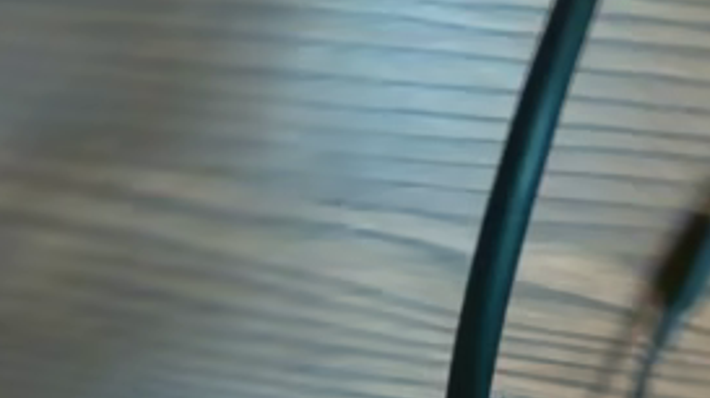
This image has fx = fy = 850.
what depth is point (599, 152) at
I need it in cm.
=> 21.9
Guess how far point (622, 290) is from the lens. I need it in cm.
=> 22.7
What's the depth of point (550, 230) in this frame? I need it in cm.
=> 22.1
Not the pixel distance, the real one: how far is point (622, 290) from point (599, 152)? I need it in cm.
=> 3.9
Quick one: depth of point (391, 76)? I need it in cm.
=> 20.9
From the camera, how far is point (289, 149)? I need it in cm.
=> 20.8
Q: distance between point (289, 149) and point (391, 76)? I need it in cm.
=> 3.1
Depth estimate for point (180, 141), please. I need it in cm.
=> 20.5
